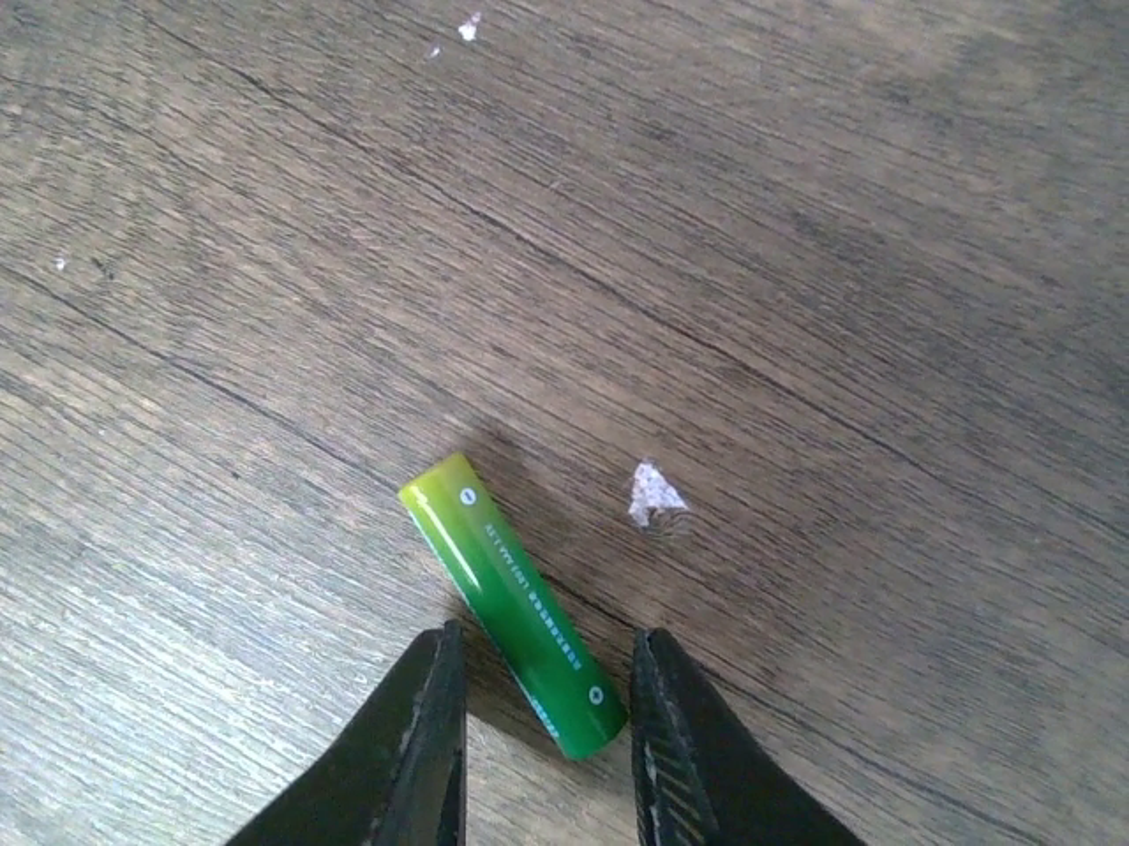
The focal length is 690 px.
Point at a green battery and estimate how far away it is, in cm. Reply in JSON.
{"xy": [508, 598], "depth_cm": 8.9}
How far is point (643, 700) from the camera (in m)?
0.092
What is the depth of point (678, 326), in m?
0.093
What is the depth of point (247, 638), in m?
0.103
